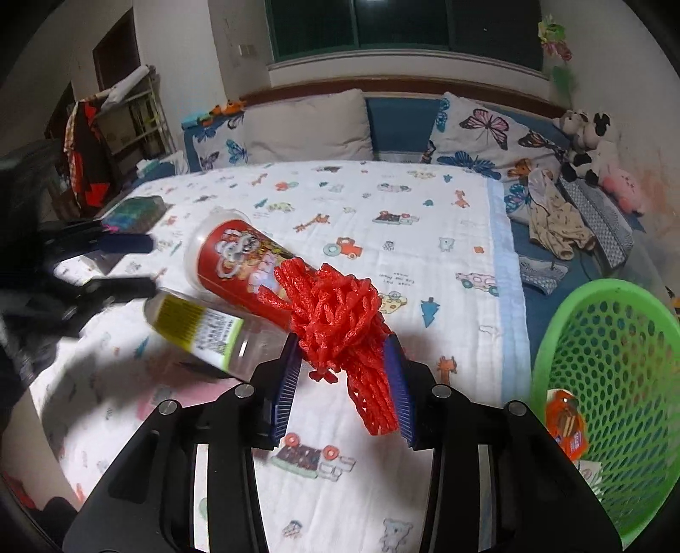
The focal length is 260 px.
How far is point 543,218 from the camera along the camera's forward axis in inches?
27.61

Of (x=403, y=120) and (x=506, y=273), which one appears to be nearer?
(x=506, y=273)

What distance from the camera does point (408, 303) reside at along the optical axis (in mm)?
235

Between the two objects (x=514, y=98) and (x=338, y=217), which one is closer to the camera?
(x=338, y=217)

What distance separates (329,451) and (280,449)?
0.035 meters

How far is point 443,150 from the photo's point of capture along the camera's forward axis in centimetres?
91.5

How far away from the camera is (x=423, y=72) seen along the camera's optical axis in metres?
1.291

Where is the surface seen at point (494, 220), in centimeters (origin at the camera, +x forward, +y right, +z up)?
(31.2, 21.0, 7.4)

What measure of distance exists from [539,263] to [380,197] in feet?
1.963

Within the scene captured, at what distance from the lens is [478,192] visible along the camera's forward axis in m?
0.365

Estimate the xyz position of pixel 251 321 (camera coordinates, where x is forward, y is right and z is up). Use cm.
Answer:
(15.8, -5.8, -3.0)

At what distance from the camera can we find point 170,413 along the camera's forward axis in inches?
2.38

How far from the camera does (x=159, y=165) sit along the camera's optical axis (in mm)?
1293

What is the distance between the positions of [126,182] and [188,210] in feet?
4.743

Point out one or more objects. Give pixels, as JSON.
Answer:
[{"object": "green basket", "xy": [612, 362]}, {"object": "red mesh net", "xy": [336, 315]}]

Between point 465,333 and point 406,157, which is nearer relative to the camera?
point 465,333

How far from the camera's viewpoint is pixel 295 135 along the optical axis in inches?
40.08

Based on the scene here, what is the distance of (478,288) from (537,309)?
46.2cm
